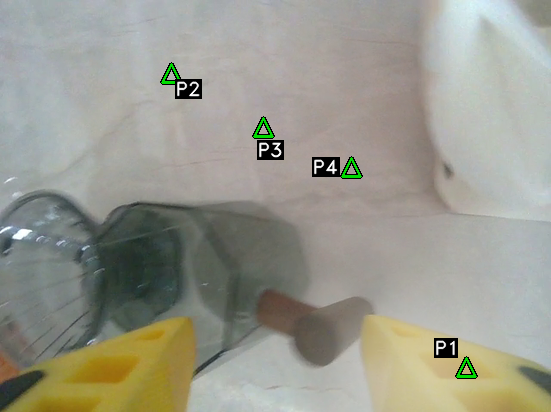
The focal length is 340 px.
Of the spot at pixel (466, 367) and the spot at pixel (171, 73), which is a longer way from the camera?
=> spot at pixel (171, 73)
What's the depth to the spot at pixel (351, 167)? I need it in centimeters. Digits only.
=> 21.3
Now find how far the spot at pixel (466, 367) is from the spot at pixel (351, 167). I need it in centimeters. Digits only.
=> 15.6
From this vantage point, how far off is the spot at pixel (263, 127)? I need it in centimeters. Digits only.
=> 23.7
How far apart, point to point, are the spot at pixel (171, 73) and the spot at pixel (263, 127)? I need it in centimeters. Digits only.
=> 9.7
